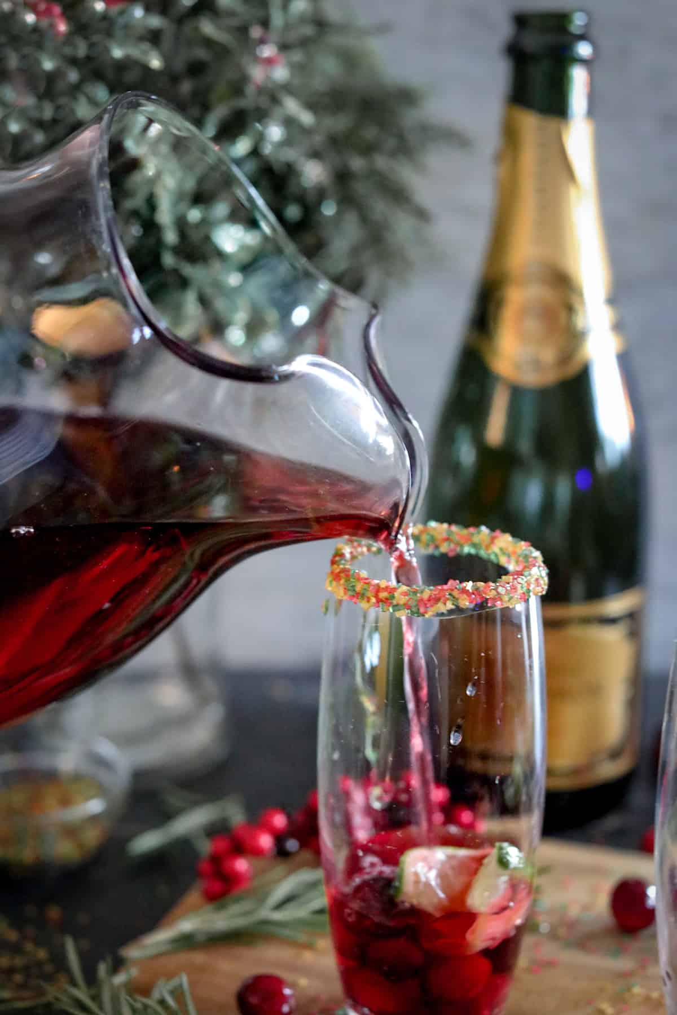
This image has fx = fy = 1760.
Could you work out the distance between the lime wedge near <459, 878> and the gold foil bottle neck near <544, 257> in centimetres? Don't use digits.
twenty-nine centimetres

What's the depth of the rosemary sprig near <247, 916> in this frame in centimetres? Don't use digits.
fifty-three centimetres

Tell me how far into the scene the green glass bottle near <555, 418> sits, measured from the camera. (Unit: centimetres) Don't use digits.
sixty-eight centimetres

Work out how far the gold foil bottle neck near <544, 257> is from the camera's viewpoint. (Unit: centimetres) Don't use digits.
sixty-six centimetres

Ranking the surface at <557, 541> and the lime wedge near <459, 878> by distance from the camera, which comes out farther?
the surface at <557, 541>

